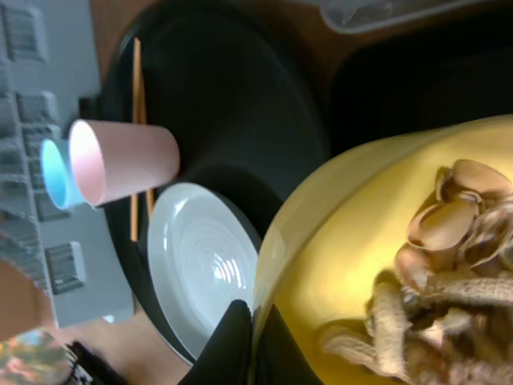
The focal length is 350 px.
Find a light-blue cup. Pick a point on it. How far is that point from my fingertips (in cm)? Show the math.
Where the fingertips would meet: at (251, 318), depth ≈ 9.5 cm
Light-blue cup: at (55, 155), depth ≈ 38.6 cm
Forward = object depth − fingertip depth = 38.6 − 9.5 = 29.1 cm
Right of the fingertips ≈ -22.1 cm
Down from the fingertips ≈ -7.5 cm
Total distance = √(forward² + right² + down²) = √(29.1² + (-22.1)² + (-7.5)²) = 37.3 cm
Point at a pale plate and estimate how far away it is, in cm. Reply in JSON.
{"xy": [204, 242], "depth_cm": 33.8}
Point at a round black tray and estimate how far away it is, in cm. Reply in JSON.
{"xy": [230, 97], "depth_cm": 28.4}
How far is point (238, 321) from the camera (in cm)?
7.9
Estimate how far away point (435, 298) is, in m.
0.123
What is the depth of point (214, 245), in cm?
32.7
